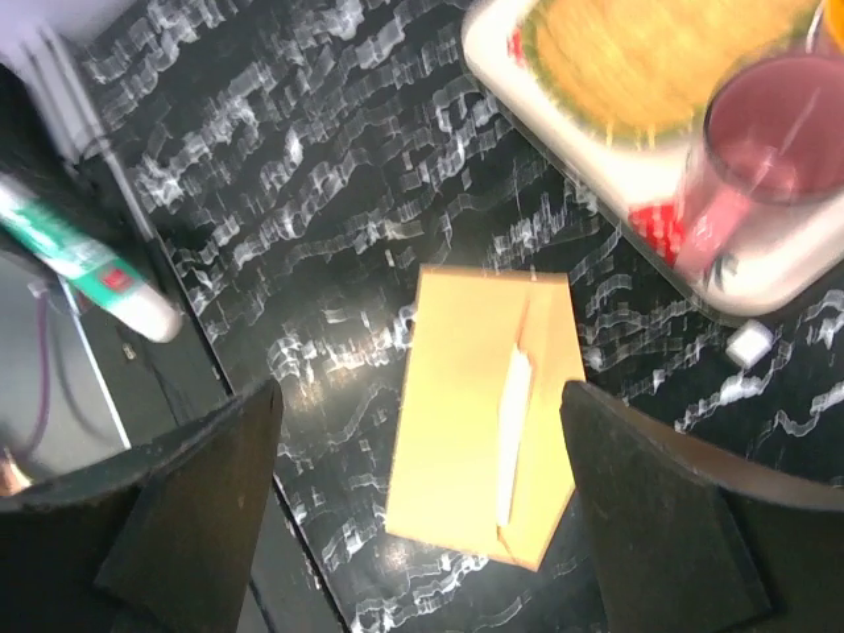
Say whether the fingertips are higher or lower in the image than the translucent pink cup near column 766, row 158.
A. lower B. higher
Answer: A
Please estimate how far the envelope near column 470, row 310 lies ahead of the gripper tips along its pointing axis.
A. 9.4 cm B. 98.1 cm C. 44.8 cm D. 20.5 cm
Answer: D
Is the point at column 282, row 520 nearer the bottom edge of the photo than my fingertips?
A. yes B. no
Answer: A
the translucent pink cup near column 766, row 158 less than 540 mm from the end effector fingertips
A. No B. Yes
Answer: B
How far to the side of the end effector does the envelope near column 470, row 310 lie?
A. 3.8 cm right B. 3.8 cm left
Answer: A
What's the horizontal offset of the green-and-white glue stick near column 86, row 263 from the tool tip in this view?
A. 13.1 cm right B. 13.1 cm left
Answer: B
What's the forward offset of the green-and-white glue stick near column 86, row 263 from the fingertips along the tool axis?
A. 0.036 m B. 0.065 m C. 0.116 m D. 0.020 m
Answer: B
